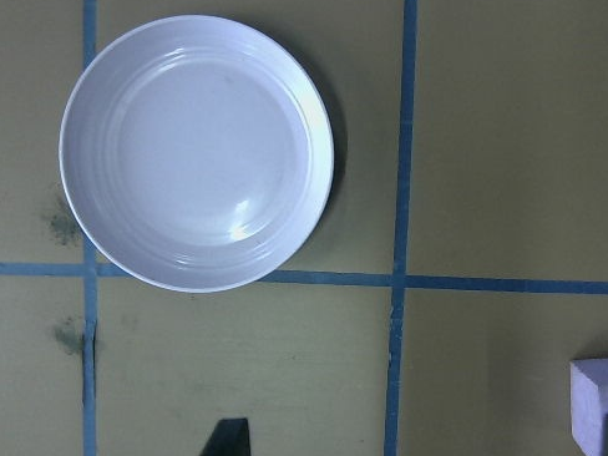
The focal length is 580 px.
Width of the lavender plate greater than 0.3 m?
no
